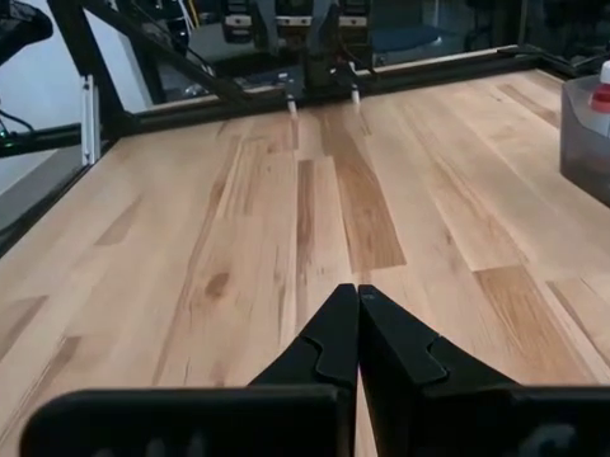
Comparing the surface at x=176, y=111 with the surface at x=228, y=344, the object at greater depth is the surface at x=176, y=111.
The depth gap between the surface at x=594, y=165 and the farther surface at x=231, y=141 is 11.0 inches.
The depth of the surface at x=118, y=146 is 27.1 inches.
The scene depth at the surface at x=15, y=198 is 22.7 inches.
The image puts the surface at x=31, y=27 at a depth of 33.0 inches.
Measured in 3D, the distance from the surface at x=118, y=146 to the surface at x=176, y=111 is 4.8 inches.
